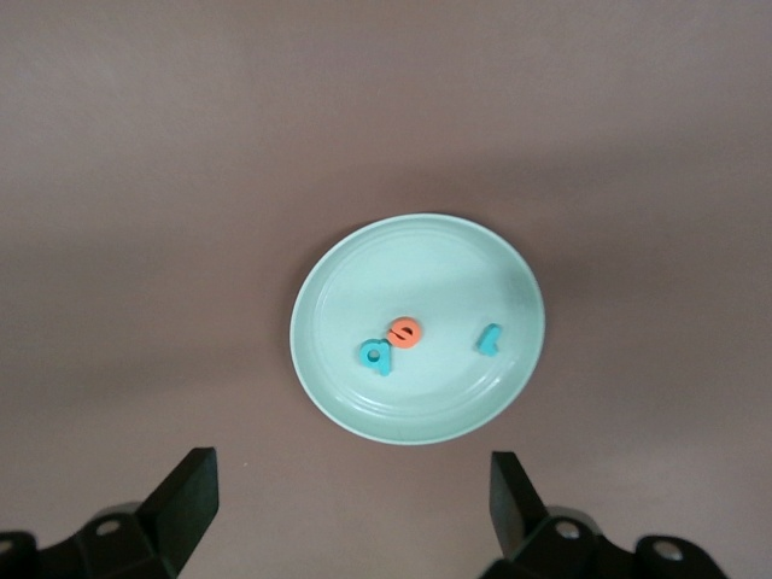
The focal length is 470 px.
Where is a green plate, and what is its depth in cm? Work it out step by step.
Pixel: (422, 272)
Edges: (291, 329), (544, 329)
Size in the image = 544 - 291 = 253 px
Real size ≈ 19.8 cm
Depth = focal length * real size / size in the image = 470 * 19.8 / 253 = 36.8 cm
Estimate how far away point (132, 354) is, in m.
0.377
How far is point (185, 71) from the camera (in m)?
0.309
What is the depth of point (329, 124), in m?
0.327
